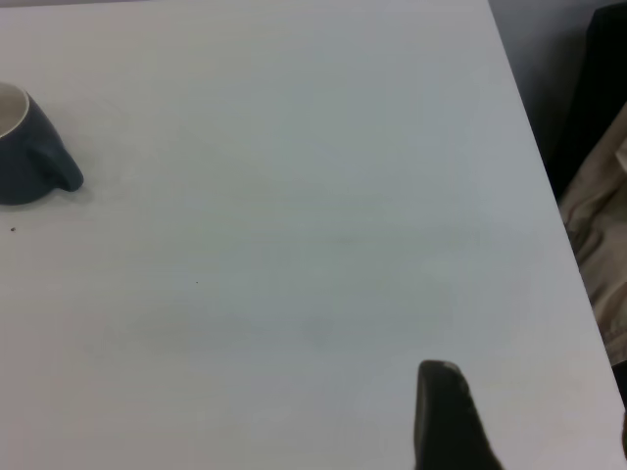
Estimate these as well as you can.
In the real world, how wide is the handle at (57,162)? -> About 2.6 cm.
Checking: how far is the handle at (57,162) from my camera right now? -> About 54.8 cm.
